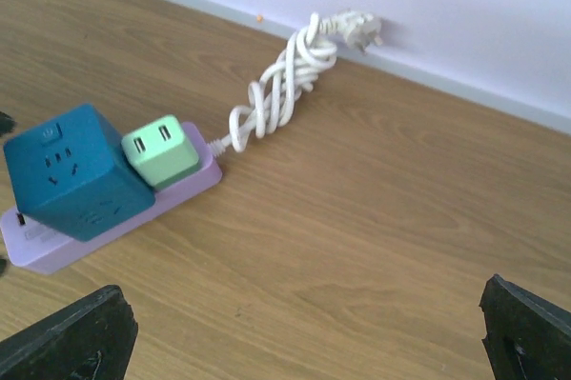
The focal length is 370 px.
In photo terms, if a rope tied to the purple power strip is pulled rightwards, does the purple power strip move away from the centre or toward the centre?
toward the centre

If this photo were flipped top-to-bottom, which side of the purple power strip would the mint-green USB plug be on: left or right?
right

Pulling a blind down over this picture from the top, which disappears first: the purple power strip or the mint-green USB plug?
the mint-green USB plug

